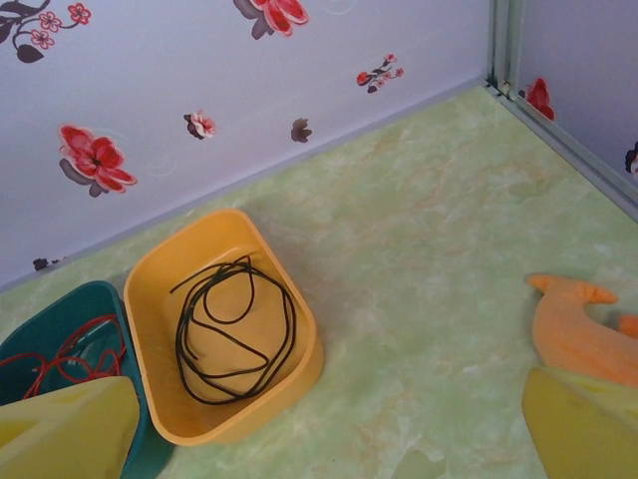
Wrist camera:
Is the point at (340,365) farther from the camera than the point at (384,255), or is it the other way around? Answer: The point at (384,255).
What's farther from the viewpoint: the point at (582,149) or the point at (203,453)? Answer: The point at (582,149).
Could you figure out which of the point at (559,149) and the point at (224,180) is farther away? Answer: The point at (224,180).
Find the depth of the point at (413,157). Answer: 0.514m.
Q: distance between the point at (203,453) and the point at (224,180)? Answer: 0.393m.
